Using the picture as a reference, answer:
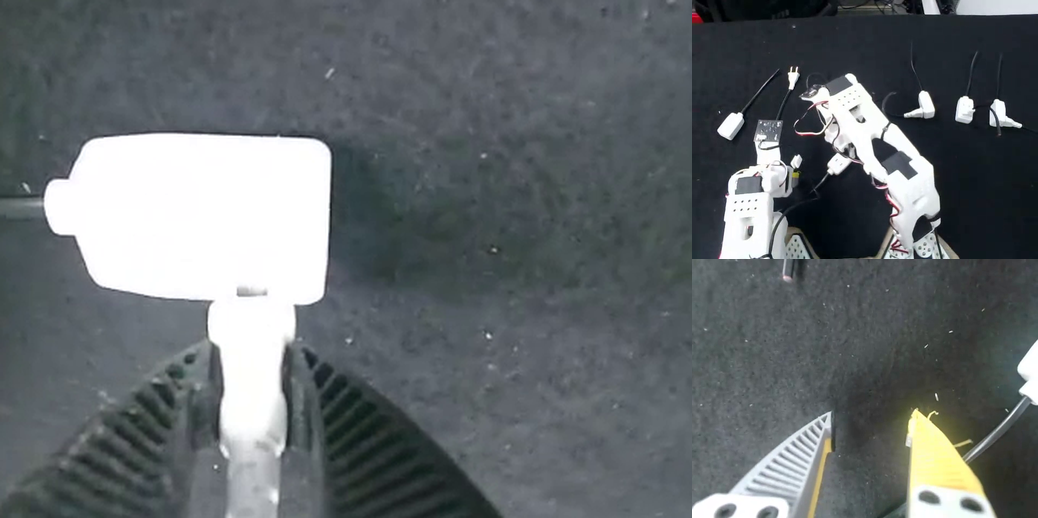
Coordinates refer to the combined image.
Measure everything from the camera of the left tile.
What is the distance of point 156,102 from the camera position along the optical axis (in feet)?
0.423

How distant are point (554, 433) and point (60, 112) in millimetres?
143

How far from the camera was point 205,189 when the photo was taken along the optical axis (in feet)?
0.402

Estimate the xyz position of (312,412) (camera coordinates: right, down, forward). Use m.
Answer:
(-0.005, 0.025, 0.111)

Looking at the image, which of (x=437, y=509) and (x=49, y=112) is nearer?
(x=437, y=509)

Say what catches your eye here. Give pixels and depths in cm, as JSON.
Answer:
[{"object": "small white plug", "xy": [253, 449], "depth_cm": 12.0}, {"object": "outlet socket", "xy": [193, 218], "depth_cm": 12.4}]

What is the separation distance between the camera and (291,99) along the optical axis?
5.01 inches

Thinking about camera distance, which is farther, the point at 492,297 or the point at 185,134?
the point at 492,297

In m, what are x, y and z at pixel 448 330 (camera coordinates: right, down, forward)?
(0.024, 0.017, 0.163)

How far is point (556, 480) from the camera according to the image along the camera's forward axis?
19.9cm

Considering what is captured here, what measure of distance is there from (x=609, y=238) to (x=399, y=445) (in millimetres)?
69

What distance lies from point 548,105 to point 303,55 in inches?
1.73

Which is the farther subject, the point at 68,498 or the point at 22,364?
the point at 22,364

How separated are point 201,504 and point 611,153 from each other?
0.166 metres

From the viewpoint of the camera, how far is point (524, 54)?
0.120m

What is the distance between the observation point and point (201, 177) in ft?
0.403

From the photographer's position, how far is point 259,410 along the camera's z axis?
12.1cm

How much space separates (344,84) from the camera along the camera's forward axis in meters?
0.125
